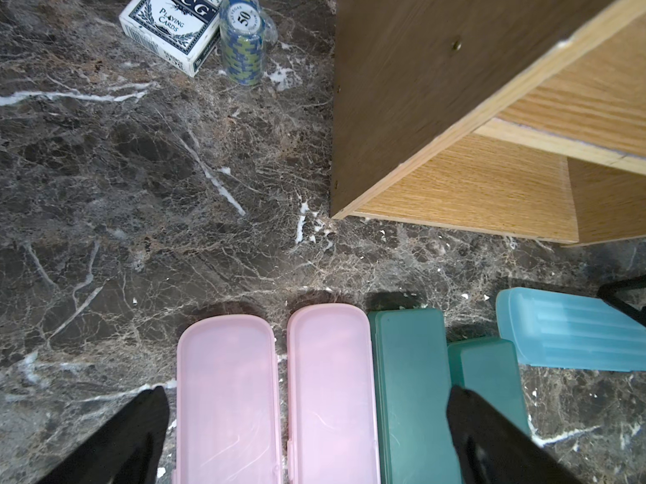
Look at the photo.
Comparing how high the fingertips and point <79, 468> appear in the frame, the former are higher.
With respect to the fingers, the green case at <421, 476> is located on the right.
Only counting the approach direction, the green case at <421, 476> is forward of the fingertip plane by 65 mm.
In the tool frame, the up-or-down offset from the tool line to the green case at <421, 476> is 179 mm down.
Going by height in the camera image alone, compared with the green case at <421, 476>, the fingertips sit higher.
